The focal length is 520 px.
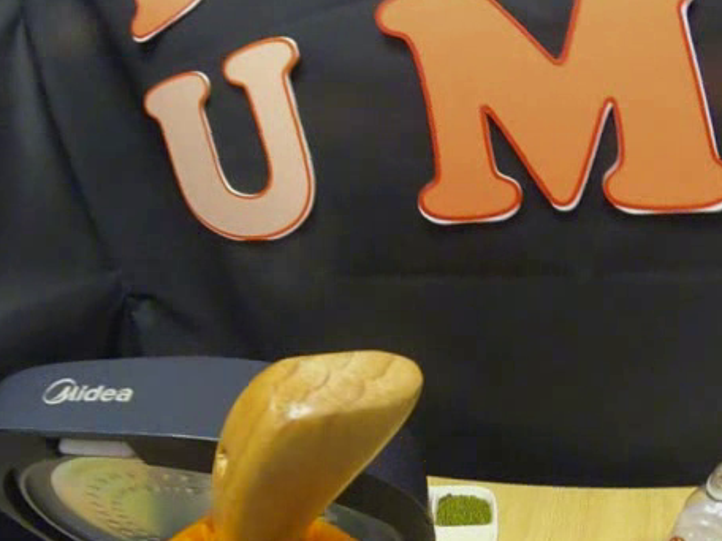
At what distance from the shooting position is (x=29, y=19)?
754 millimetres

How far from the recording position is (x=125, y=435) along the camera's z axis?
12.7 centimetres

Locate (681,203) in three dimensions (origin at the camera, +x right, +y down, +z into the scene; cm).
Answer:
(35.5, -8.2, 47.0)

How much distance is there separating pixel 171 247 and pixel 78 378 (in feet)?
2.116

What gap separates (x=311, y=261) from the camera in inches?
26.55

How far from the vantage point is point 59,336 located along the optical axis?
0.818 m

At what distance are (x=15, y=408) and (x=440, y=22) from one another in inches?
22.38

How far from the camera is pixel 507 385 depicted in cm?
61.7

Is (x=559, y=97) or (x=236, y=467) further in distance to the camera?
(x=559, y=97)

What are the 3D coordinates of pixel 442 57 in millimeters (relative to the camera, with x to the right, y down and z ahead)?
(102, -268, 525)

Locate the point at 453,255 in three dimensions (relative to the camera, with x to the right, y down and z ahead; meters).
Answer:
(0.111, -0.020, 0.599)

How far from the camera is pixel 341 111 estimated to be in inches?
23.11

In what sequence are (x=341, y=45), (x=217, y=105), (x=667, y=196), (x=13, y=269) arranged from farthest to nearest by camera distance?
1. (x=13, y=269)
2. (x=217, y=105)
3. (x=341, y=45)
4. (x=667, y=196)

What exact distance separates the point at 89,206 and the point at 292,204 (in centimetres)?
40.8

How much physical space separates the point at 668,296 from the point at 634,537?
30.4 cm

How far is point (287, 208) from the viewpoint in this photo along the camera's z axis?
647 mm

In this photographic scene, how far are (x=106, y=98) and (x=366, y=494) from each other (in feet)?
2.697

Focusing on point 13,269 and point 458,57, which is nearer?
point 458,57

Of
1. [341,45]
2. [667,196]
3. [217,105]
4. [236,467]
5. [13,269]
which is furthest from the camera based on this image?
[13,269]

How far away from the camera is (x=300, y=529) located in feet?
0.316

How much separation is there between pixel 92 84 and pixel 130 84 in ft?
0.286

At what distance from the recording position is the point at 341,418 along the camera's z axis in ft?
0.279

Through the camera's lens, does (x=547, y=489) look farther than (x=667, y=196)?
Yes
